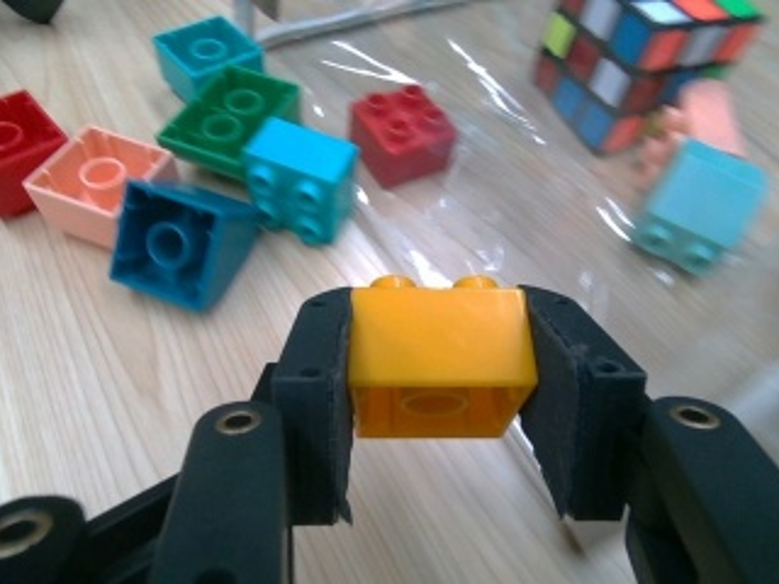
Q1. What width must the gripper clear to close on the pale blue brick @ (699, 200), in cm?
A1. 3.4 cm

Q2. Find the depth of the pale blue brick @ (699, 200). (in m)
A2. 0.184 m

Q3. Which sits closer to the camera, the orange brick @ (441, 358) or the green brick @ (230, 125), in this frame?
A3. The orange brick

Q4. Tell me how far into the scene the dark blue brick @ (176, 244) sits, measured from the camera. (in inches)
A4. 6.6 in

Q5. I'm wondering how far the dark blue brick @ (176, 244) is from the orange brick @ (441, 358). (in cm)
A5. 11.1 cm

